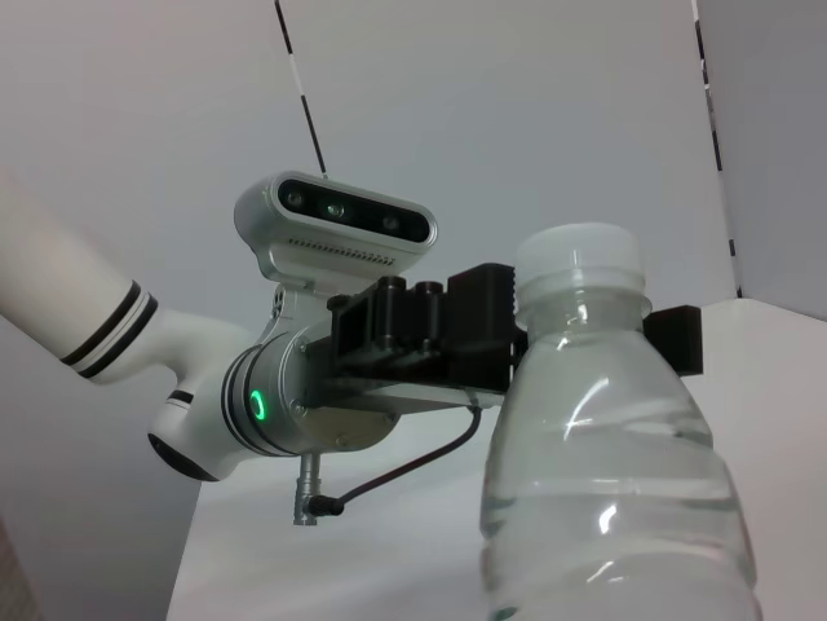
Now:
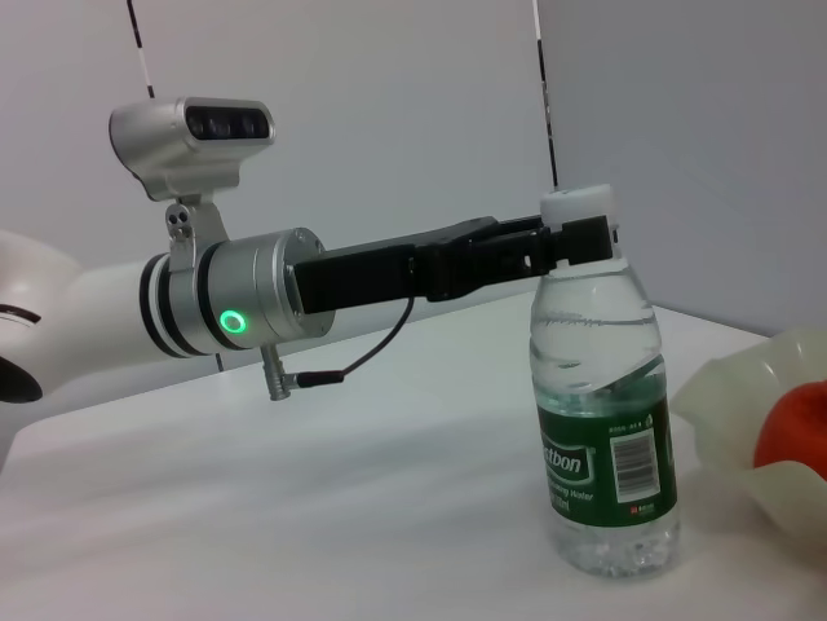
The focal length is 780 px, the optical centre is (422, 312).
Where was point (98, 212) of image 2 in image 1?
hidden
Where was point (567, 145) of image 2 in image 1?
[735, 155]
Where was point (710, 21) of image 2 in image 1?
out of view
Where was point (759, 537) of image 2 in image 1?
out of view
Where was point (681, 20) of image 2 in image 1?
out of view
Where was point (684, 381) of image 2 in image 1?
out of view
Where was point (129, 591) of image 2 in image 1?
out of view
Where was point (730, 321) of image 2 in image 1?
out of view
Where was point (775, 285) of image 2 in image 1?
out of view
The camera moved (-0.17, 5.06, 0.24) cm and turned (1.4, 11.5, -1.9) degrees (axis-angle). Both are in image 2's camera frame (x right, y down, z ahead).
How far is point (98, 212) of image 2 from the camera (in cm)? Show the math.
Match in image 1: hidden, so can't triangulate
Estimated depth: about 77.0 cm
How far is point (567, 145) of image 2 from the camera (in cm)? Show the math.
Match in image 1: (735, 155)
Lens distortion: small
Corrected for the turn = (735, 155) rotated by (-1.4, -11.5, 1.9) degrees = (568, 190)
Parallax in y = 190 - 145 = 45 px
Pixels from centre = 190 - 312 = -122 px
Depth = (focal length * move down - pixels from centre * move ahead) / parallax = (780 * 5.06 - (-122) * 0.24) / 45 = (3946.8 - (-29.28)) / 45 = 3976.08 / 45 = 88.4 cm
